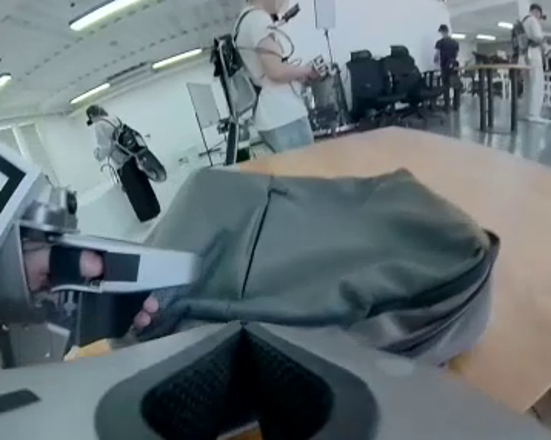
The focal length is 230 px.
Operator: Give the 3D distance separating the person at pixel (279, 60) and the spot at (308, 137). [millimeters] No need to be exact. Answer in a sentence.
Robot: The straight-line distance between the person at pixel (279, 60) and the spot at (308, 137) is 435 millimetres.
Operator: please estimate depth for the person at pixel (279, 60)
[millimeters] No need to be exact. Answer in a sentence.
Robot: The depth of the person at pixel (279, 60) is 1011 millimetres.
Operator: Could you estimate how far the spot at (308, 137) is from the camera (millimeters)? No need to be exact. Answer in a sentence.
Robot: The camera is separated from the spot at (308, 137) by 1255 millimetres.
